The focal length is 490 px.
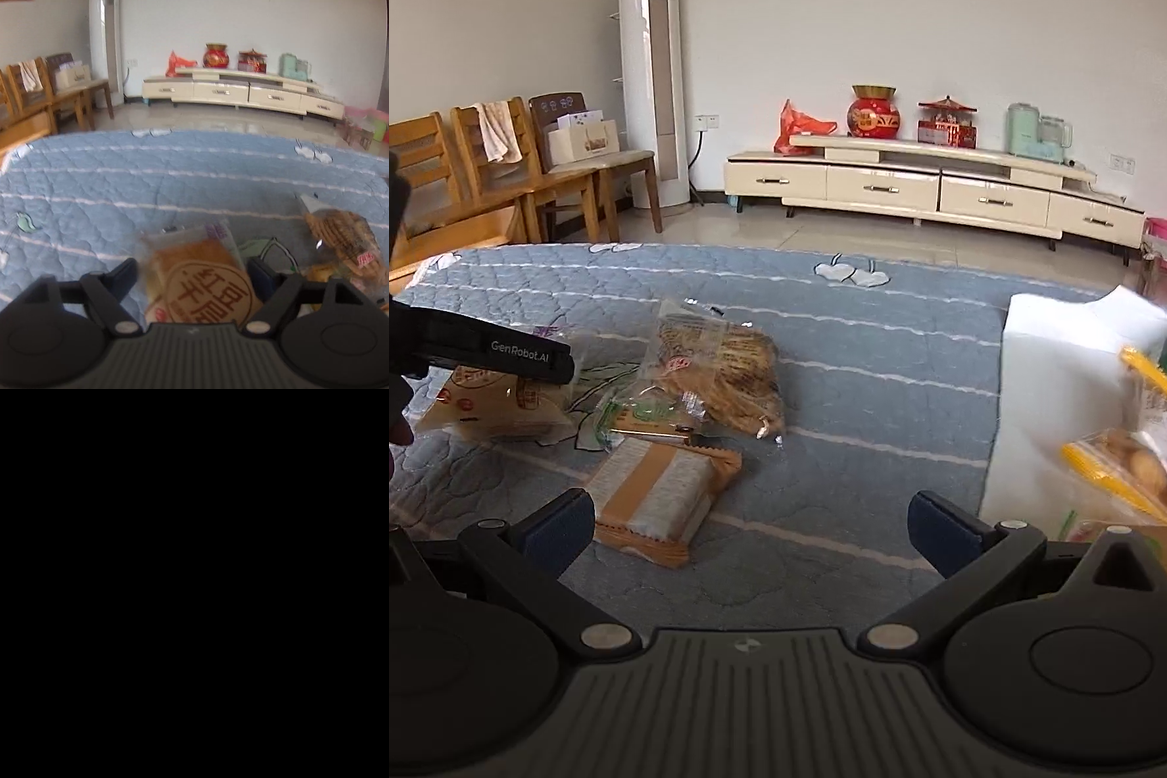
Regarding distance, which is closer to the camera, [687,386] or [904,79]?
[687,386]

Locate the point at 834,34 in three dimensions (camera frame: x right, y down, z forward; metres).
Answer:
(0.333, -2.003, 2.251)

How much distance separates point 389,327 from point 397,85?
2089 millimetres

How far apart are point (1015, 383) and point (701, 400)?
19.5 centimetres

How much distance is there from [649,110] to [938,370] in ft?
9.405

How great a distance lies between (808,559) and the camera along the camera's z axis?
7.40 inches

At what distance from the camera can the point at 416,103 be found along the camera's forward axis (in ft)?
4.403

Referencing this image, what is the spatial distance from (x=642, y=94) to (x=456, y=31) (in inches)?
49.99

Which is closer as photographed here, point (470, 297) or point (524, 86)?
point (470, 297)

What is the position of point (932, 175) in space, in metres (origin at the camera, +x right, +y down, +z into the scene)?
(0.811, -1.106, 2.317)

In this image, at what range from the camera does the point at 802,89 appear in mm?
2497

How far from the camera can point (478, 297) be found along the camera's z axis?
1.435 ft

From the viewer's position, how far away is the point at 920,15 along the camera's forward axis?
2041 millimetres

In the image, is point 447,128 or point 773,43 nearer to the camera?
point 447,128

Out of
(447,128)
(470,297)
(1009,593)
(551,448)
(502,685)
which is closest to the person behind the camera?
(502,685)

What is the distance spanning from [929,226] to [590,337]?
2545mm

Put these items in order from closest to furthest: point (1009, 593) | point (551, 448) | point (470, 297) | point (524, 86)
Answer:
point (1009, 593) < point (551, 448) < point (470, 297) < point (524, 86)

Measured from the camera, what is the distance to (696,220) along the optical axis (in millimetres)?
2634

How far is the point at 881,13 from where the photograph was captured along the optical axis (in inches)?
82.77

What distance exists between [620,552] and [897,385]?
0.184 metres

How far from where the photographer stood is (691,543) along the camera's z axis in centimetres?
19.6

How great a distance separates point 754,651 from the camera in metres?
0.055

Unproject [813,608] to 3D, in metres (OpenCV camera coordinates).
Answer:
(0.013, 0.080, 0.168)
